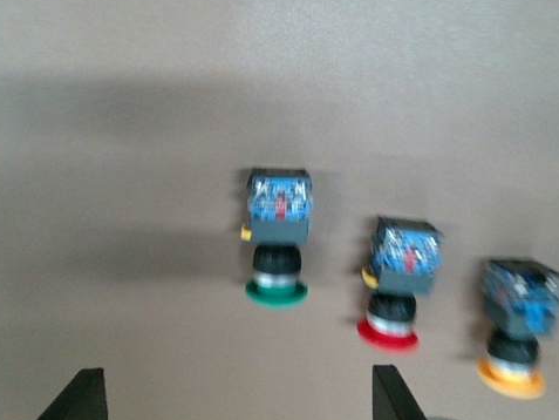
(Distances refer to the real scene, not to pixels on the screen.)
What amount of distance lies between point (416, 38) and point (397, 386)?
19.0 cm

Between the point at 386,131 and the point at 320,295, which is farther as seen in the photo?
the point at 320,295

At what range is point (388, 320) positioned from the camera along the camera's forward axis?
27.2cm

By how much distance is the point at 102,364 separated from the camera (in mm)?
311

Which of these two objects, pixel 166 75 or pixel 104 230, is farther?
pixel 104 230

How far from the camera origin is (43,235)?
281mm

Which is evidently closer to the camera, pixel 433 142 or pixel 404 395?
pixel 404 395

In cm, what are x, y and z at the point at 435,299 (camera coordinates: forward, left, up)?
(29.9, -10.2, -5.9)

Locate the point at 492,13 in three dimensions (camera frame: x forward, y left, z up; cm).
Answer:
(24.5, -11.5, 10.6)

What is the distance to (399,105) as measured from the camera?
0.260 m

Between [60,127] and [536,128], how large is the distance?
10.90 inches

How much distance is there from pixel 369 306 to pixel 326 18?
0.169m

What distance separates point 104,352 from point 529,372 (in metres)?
0.273

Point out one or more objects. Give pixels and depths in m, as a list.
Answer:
- red-capped button (397,278): 0.264 m

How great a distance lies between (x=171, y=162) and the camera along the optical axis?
0.268 metres

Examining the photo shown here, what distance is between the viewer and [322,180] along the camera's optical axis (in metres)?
0.273

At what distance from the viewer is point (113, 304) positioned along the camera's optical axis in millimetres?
296

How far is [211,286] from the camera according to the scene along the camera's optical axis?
294mm
